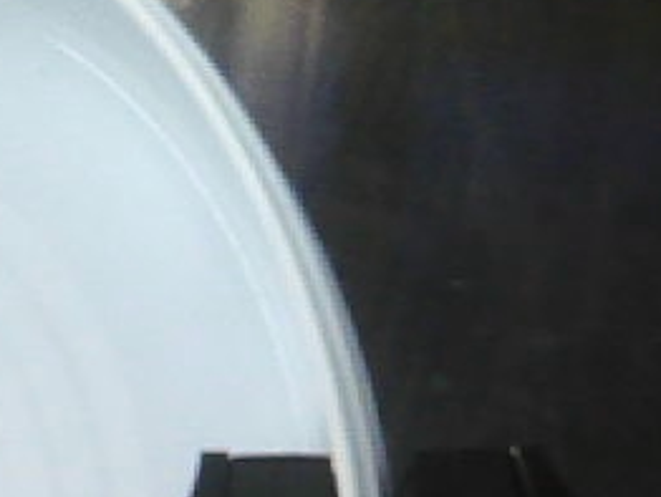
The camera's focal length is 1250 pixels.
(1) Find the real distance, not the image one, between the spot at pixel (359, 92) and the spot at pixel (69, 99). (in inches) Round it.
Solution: 9in
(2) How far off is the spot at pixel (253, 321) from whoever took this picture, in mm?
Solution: 141mm
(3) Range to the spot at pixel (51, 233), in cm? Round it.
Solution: 17cm
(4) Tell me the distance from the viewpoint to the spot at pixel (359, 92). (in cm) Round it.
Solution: 39cm
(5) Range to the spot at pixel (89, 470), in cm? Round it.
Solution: 17cm
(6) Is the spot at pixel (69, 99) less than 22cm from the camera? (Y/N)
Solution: Y
